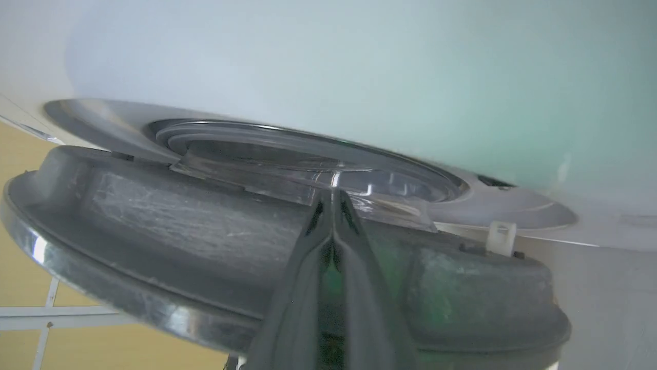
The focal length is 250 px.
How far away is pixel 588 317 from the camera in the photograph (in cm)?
41.3

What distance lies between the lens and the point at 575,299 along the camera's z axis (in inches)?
17.00

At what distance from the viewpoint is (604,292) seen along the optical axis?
404mm
